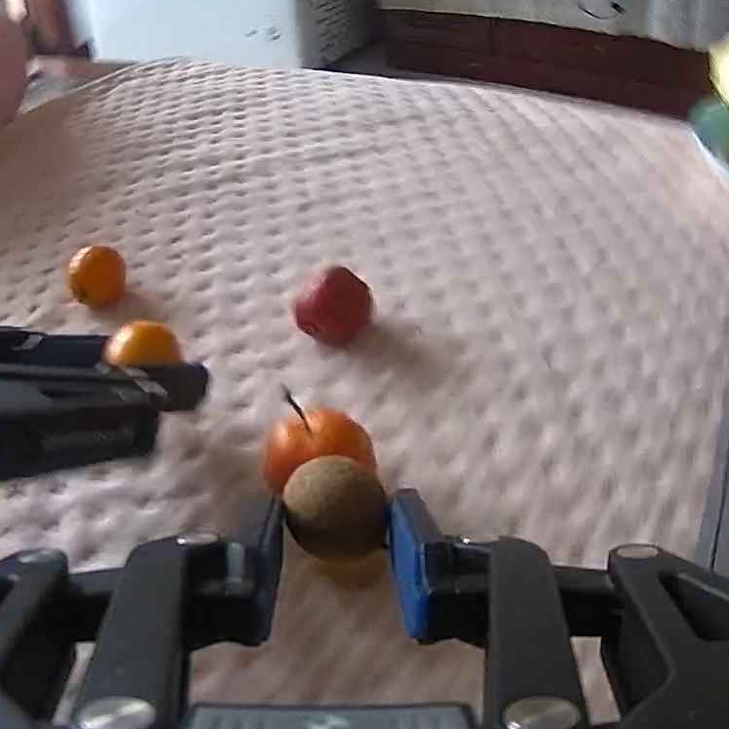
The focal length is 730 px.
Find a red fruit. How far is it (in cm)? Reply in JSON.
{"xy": [332, 309], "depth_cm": 32.0}
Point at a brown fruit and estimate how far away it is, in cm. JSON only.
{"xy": [338, 503], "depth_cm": 13.5}
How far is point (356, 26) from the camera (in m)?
2.02
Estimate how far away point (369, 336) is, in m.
0.34
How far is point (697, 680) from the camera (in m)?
0.06
